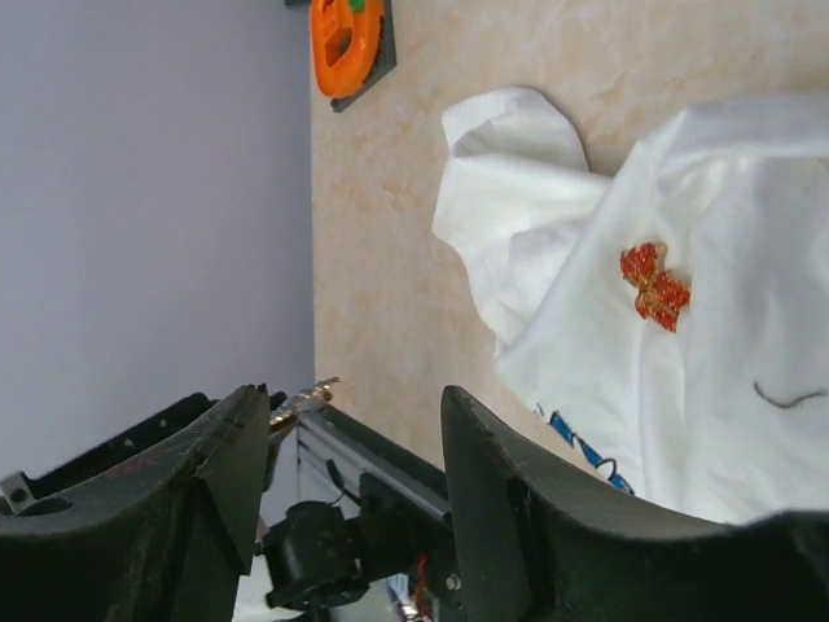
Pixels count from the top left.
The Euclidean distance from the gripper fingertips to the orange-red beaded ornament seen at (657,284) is 18.5 centimeters.
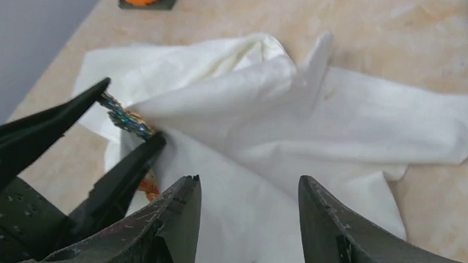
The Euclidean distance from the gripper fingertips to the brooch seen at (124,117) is 10.4 centimeters.
